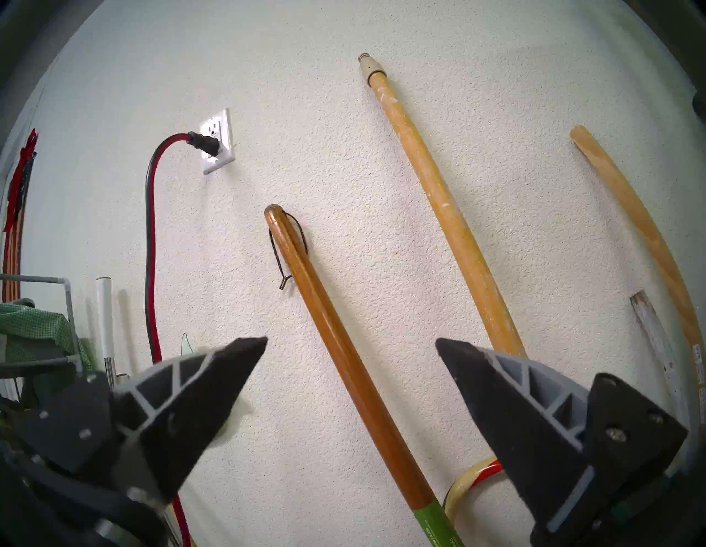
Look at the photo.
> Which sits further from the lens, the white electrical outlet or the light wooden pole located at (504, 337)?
the white electrical outlet
